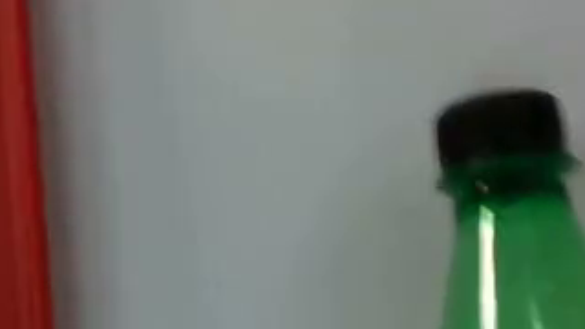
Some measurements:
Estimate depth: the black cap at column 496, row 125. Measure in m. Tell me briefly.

The black cap at column 496, row 125 is at a depth of 0.237 meters.

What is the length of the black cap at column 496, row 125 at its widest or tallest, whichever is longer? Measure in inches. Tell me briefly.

Tip to tip, the black cap at column 496, row 125 measures about 1.0 inches.

